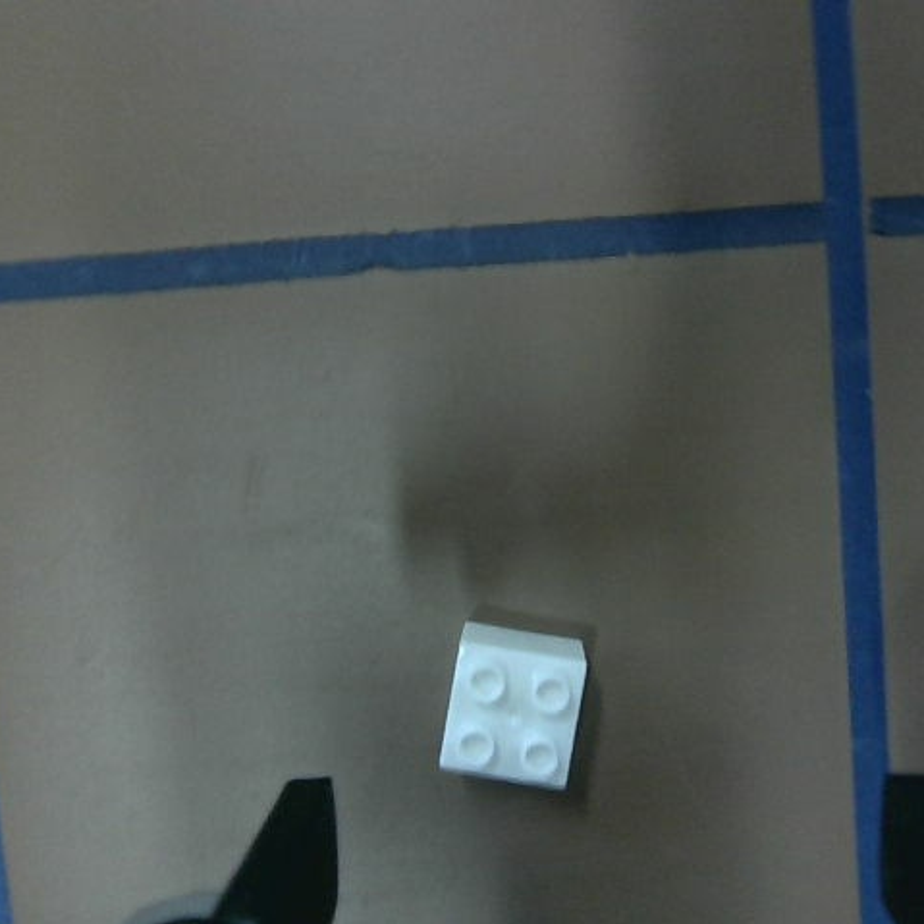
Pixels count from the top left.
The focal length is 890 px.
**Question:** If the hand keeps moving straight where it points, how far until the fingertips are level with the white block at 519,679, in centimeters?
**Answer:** 5.9 centimeters.

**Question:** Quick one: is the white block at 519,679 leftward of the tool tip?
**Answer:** Yes.

